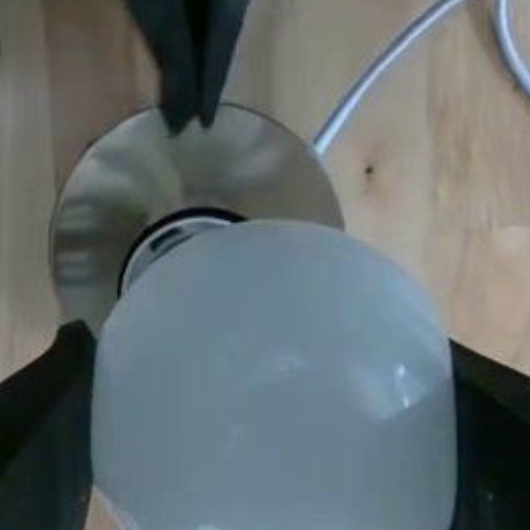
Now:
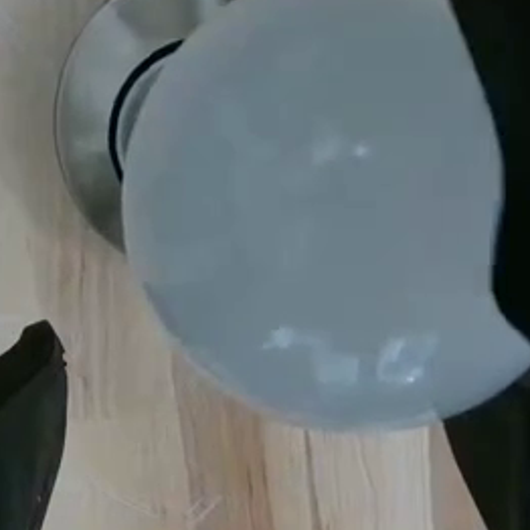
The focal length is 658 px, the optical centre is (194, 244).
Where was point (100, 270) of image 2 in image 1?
[9, 337]
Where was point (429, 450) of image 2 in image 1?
hidden
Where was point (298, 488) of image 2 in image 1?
out of view
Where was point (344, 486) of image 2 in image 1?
out of view
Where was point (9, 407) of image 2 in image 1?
on the gripper
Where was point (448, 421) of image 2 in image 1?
on the gripper
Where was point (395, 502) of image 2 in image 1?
out of view
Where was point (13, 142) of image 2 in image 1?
out of view
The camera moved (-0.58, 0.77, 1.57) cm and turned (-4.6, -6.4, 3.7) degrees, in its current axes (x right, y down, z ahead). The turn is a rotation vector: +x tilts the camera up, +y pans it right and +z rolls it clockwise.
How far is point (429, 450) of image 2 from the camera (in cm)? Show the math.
Match in image 1: hidden, so can't triangulate
Depth ≈ 23.2 cm
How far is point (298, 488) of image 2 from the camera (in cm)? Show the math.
Match in image 1: out of view, so can't triangulate
Depth ≈ 23.8 cm
